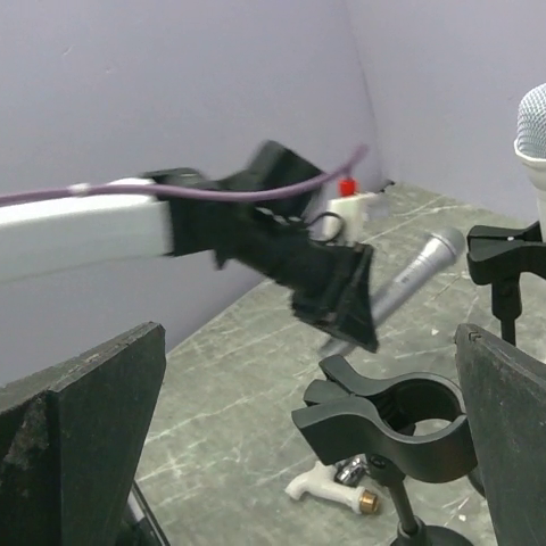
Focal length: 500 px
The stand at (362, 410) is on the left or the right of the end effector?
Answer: right
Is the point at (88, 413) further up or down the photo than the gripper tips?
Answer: down
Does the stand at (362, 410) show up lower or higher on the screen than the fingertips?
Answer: lower
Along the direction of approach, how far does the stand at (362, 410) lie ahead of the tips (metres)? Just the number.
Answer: 0.031
